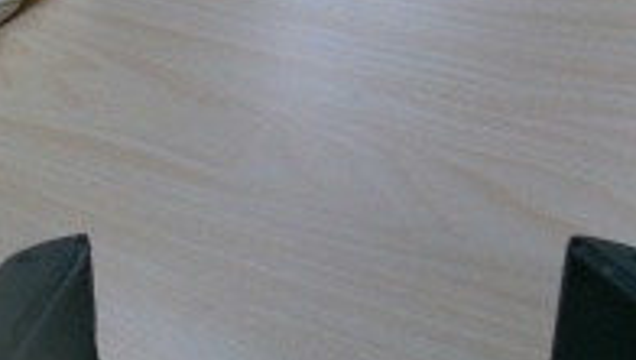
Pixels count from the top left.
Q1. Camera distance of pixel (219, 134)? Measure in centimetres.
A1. Pixel (219, 134) sits about 23.6 centimetres away.

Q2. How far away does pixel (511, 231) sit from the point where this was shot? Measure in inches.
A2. It's roughly 7.6 inches from the lens.

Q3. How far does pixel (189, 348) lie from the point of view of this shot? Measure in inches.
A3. It's roughly 6.9 inches from the lens.

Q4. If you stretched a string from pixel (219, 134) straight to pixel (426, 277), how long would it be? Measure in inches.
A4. I get 3.5 inches.

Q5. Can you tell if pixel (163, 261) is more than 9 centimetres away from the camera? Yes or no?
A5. yes

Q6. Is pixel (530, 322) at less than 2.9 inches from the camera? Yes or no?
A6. no

